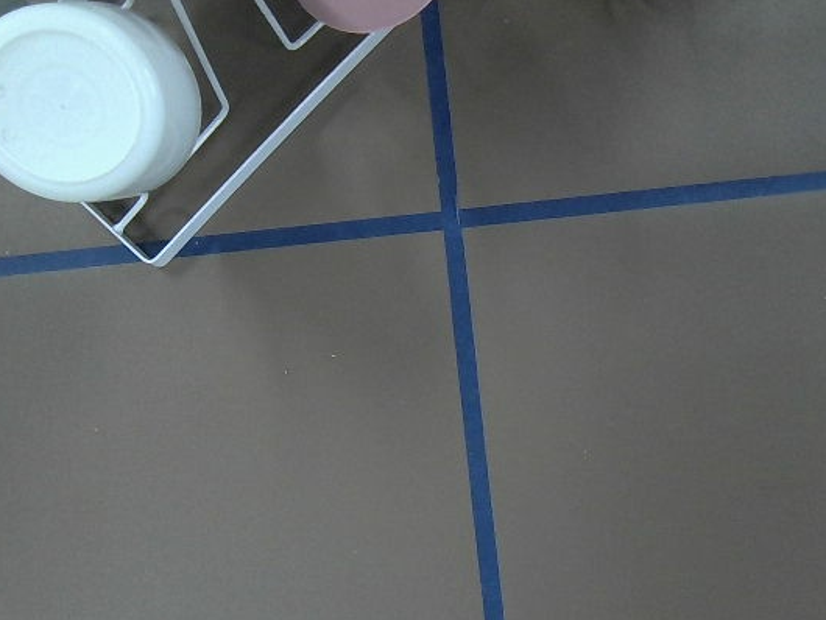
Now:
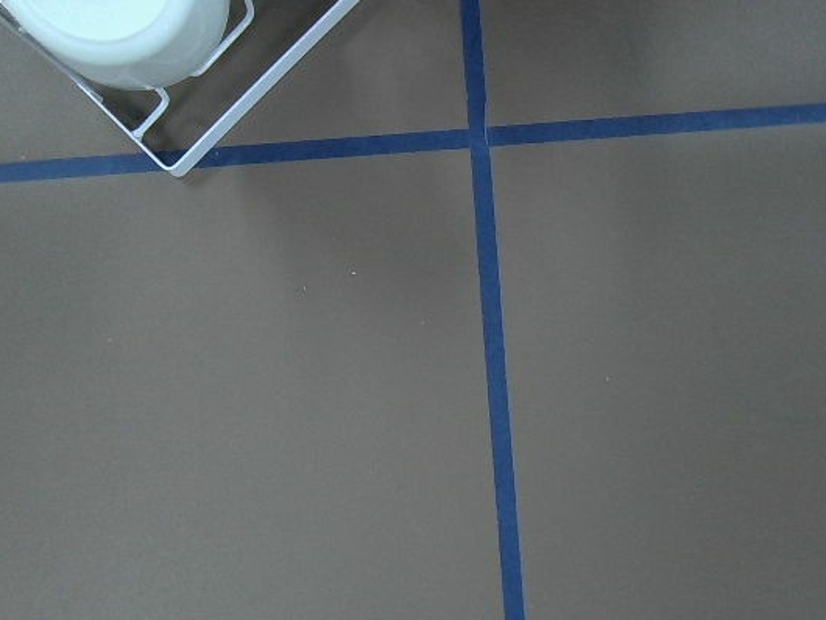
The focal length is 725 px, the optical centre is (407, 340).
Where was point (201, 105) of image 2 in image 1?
[180, 197]
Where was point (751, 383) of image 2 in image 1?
[727, 452]
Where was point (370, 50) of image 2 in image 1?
[343, 138]
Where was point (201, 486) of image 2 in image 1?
[189, 571]
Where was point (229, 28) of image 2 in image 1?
[206, 123]
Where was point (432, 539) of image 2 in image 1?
[419, 616]
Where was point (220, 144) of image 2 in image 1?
[199, 234]
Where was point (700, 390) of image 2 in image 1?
[677, 459]
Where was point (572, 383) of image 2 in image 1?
[551, 457]
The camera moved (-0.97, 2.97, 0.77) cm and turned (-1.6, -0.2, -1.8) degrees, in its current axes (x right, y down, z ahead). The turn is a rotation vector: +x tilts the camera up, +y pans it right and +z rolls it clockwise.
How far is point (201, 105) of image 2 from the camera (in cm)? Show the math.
Match in image 1: (180, 197)
Lens distortion: small
With the camera's turn undone = (180, 197) rotated by (1.6, 0.2, 1.8) degrees = (186, 169)
Shift in y = 169 - 105 = 64 px
Pixels from centre = 169 - 340 = -171 px
Depth = (focal length * move down - pixels from centre * move ahead) / shift = (725 * 2.97 - (-171) * 0.77) / 64 = (2153.25 - (-131.67)) / 64 = 2284.92 / 64 = 35.7 cm
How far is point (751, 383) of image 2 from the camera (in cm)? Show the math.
Match in image 1: (727, 452)
Lens distortion: small
With the camera's turn undone = (727, 452) rotated by (1.6, 0.2, 1.8) degrees = (725, 442)
Shift in y = 442 - 383 = 59 px
Pixels from centre = 442 - 340 = 102 px
Depth = (focal length * move down - pixels from centre * move ahead) / shift = (725 * 2.97 - 102 * 0.77) / 59 = (2153.25 - 78.54) / 59 = 2074.71 / 59 = 35.2 cm
